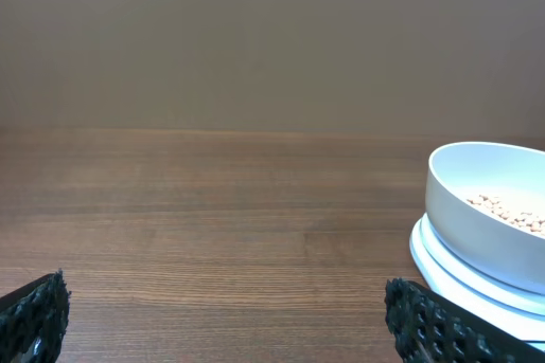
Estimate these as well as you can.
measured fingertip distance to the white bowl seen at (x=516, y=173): 0.384 metres
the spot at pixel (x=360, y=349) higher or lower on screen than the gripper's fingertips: lower
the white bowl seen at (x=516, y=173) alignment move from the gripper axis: right by 0.287 metres and down by 0.080 metres
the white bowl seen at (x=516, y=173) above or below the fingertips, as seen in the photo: above
